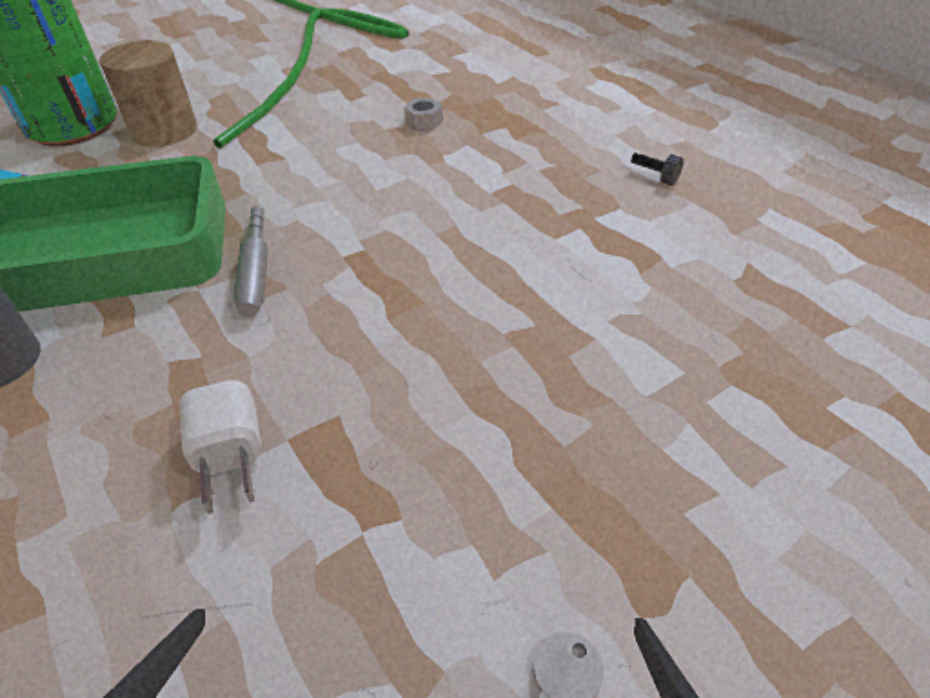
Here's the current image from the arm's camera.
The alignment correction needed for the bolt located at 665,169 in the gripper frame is four inches to the right and five inches up.
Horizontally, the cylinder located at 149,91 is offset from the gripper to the left.
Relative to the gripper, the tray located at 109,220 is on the left.
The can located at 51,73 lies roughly fourteen inches from the fingertips.
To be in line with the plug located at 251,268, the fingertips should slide three inches to the left.
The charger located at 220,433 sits four inches from the gripper's fingertips.
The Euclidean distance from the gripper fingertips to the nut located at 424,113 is twelve inches.
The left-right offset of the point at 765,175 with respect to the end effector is six inches to the right.
